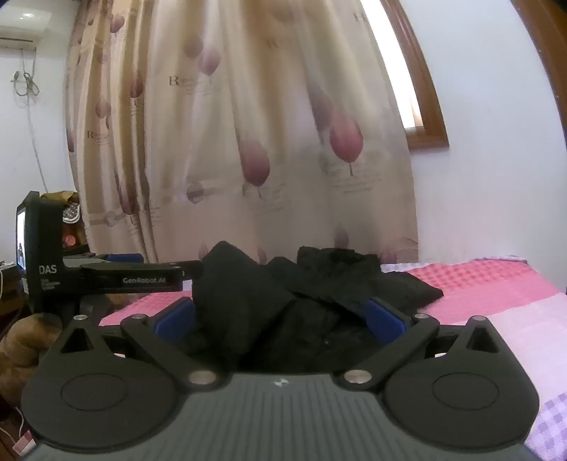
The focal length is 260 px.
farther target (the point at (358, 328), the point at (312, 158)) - The point at (312, 158).
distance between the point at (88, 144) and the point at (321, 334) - 136cm.
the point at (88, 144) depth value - 99cm.
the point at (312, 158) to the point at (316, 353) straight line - 53cm.
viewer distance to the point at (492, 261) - 57cm.
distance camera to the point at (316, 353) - 35cm.
